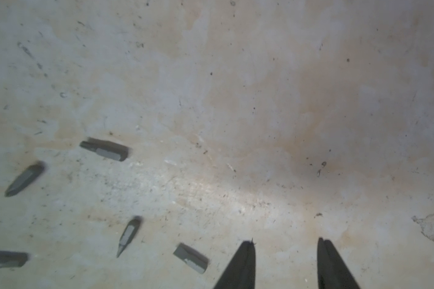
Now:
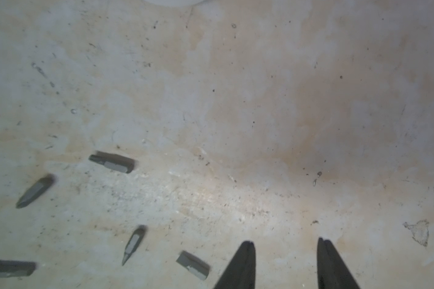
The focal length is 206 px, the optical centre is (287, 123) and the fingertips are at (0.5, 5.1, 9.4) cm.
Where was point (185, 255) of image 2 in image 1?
[182, 248]
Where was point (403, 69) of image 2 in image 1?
[415, 52]
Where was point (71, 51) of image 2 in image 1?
[58, 29]
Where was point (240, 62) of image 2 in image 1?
[240, 43]
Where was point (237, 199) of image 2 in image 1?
[236, 189]
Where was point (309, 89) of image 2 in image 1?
[313, 72]
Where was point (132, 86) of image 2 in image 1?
[124, 68]
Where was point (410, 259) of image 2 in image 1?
[418, 254]
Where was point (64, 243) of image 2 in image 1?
[56, 234]
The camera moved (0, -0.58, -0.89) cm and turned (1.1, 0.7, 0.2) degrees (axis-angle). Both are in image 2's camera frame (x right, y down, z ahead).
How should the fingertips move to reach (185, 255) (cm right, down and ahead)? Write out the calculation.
Same point in image 1: (182, 248)
Lens distortion: small
Without the rotation = (182, 248) rotated by (-1.1, -0.7, -0.2) degrees = (178, 255)
Disparity in x = 178 - 185 = -7 px, too small to triangulate
Estimated depth ≈ 14.9 cm
Right of the camera ≈ -7.4 cm
Down from the camera ≈ 8.9 cm
From the fingertips = (right, down, depth) - fingertips = (-7.4, 8.9, 14.9) - (0.5, 5.1, 9.4) = (-7.9, 3.8, 5.5) cm
Between the fingers? no
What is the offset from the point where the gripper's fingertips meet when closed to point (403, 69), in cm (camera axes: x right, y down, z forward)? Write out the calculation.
Same point in image 1: (415, 52)
Lens distortion: small, but non-square pixels can throw off triangulation
Estimated depth ≈ 15.2 cm
Right of the camera ≈ 8.6 cm
Down from the camera ≈ -3.7 cm
From the fingertips = (right, down, depth) - fingertips = (8.6, -3.7, 15.2) - (0.5, 5.1, 9.4) = (8.1, -8.8, 5.8) cm
Between the fingers? no
